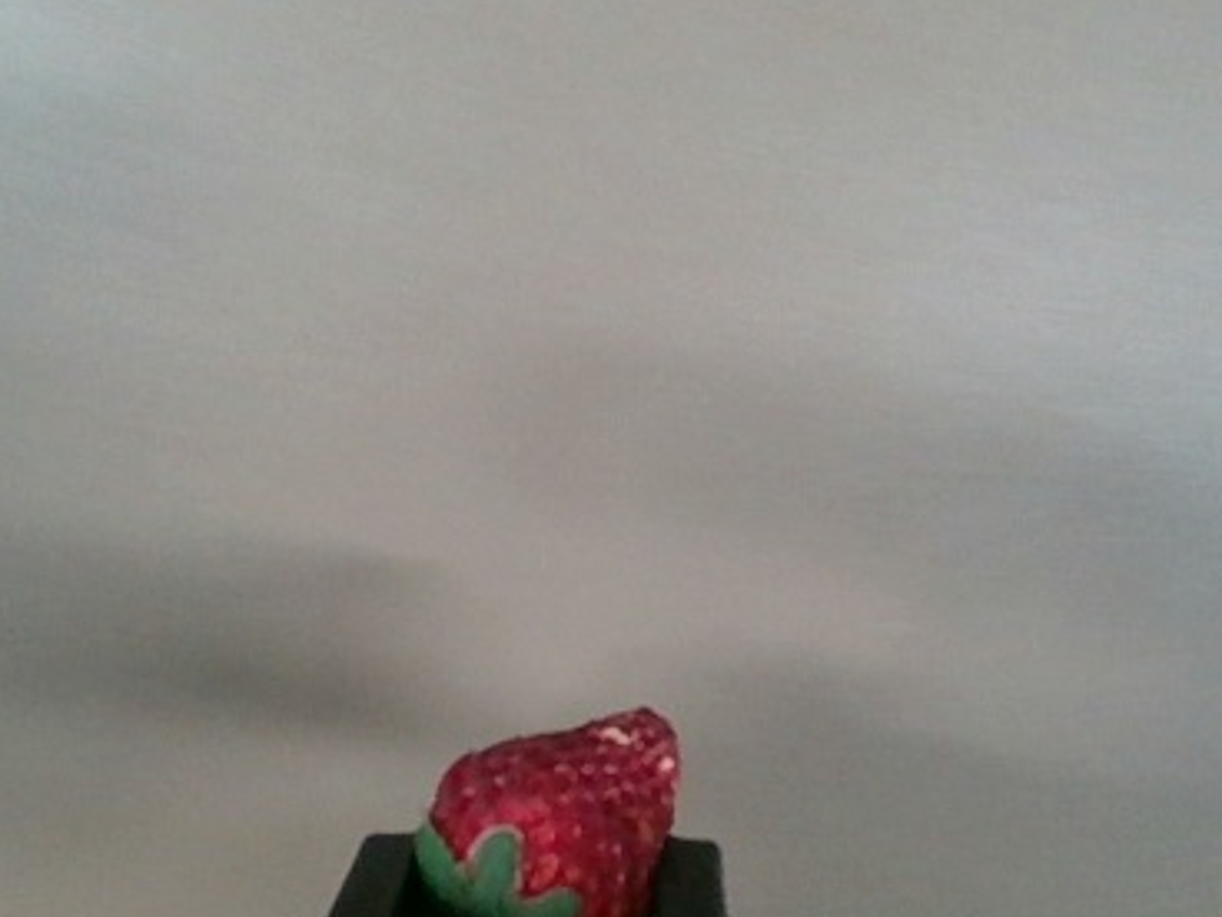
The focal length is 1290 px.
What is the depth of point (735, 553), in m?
0.236
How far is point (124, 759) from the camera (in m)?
0.235
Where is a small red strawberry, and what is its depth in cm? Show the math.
Location: (556, 812)
Edges: (418, 828), (656, 877)
Span in the image = sqrt((656 - 418)^2 + (877 - 828)^2) = 243 px
Real span: about 2.8 cm
Distance from the camera = focal length * real span / span in the image = 1290 * 2.8 / 243 = 14.9 cm
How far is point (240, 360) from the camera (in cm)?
22.5
